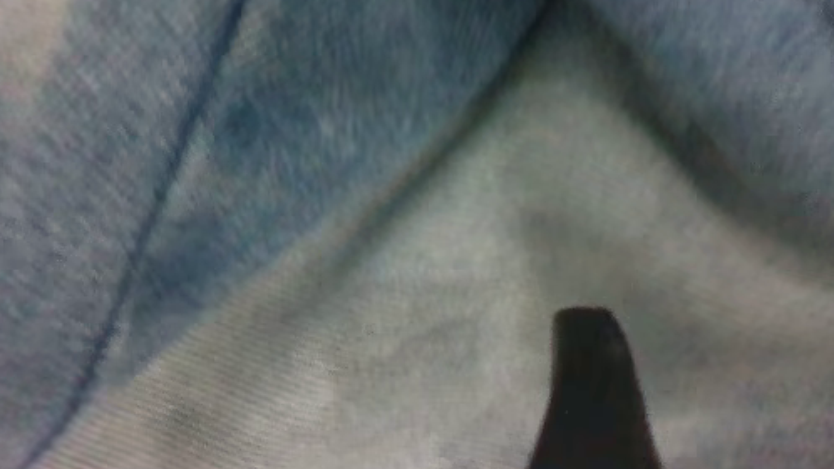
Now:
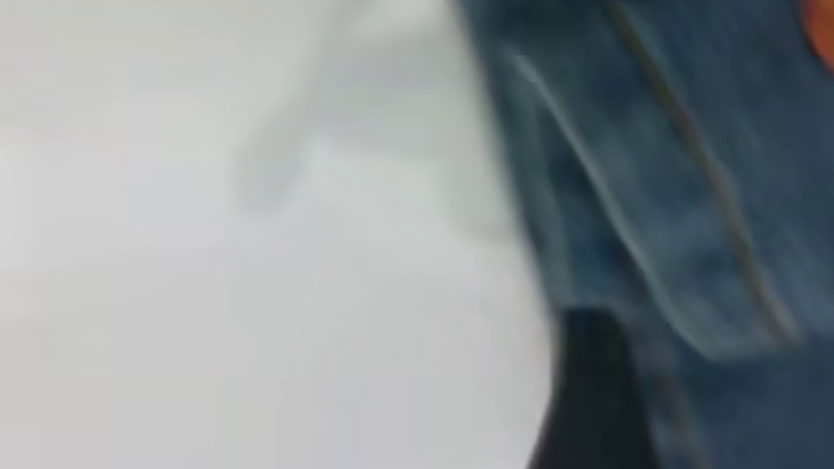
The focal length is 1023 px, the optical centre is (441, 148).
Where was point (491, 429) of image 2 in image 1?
out of view
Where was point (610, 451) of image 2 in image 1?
on the gripper
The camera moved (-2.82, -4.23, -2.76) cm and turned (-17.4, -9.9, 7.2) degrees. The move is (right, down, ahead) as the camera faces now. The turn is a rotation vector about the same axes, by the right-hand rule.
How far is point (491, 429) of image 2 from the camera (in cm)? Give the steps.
Match in image 1: out of view, so can't triangulate
Estimated depth: about 28.5 cm
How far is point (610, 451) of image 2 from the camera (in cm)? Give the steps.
Match in image 1: it moves with the camera, so can't triangulate
Estimated depth: about 9.3 cm
